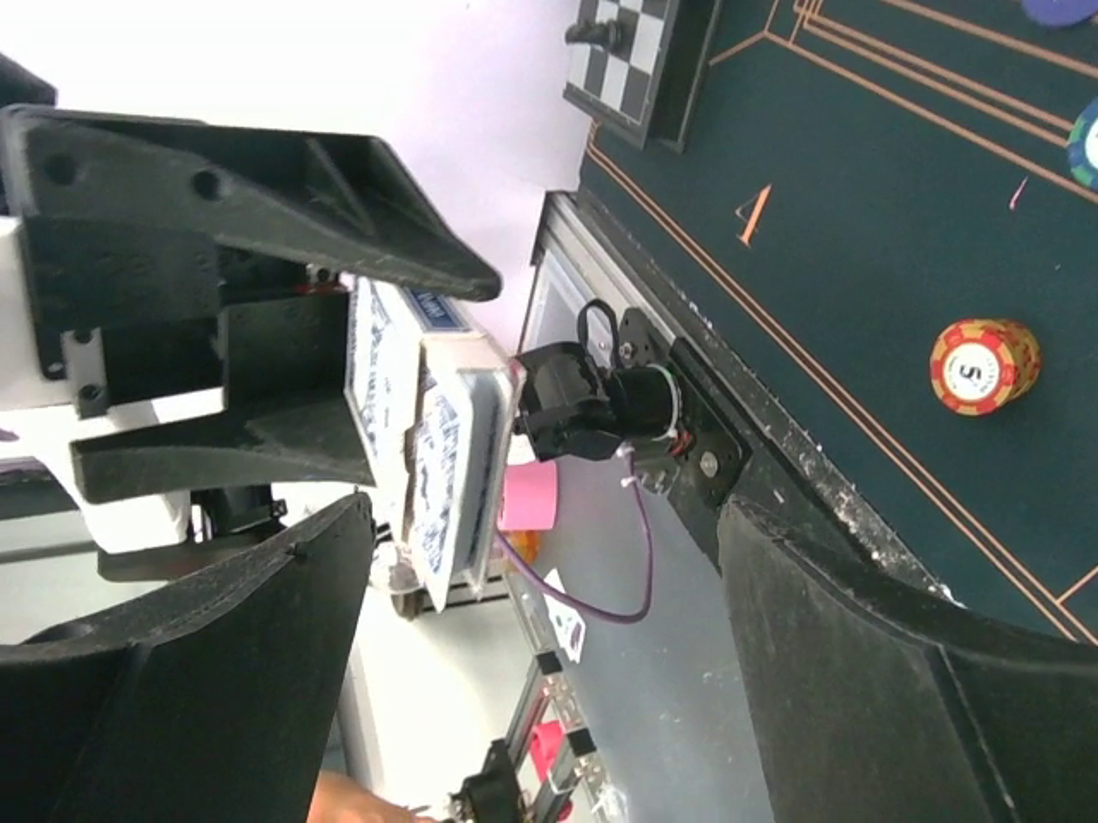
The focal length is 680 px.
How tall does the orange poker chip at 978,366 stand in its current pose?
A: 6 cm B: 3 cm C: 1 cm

B: 3 cm

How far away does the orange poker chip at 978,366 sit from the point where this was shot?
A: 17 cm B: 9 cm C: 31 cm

C: 31 cm

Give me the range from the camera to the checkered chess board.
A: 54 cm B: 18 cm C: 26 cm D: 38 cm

A: 54 cm

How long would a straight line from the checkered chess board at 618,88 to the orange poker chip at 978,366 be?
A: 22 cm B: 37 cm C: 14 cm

B: 37 cm

